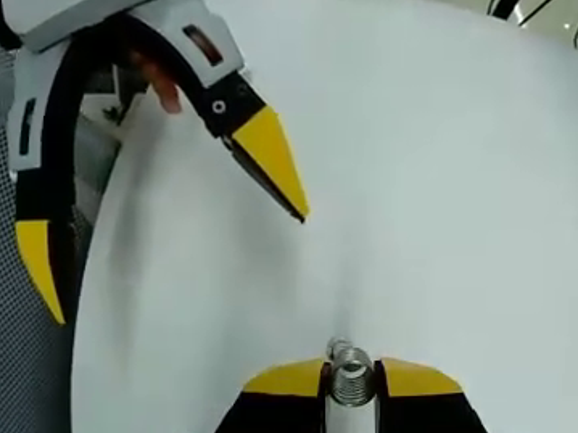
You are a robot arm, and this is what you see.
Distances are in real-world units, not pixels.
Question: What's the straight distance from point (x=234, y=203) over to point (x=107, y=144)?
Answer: 12.4 cm.

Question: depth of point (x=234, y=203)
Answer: 23.2 cm.

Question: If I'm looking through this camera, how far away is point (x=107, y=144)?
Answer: 24.7 cm.

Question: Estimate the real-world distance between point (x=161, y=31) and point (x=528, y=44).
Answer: 38.1 cm.

